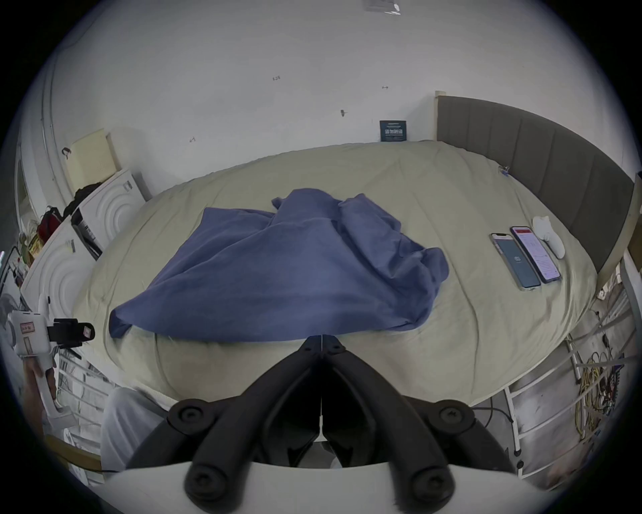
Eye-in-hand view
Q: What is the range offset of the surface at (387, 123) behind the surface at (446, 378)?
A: 779 millimetres farther.
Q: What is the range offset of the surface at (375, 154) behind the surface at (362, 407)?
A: 648 millimetres farther.
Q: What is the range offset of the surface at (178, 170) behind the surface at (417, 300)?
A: 836 millimetres farther.
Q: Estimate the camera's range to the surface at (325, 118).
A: It's 924 millimetres away.
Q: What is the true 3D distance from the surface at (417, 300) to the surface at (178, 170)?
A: Straight line: 1599 millimetres.
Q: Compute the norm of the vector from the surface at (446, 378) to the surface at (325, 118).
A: roughly 1230 millimetres
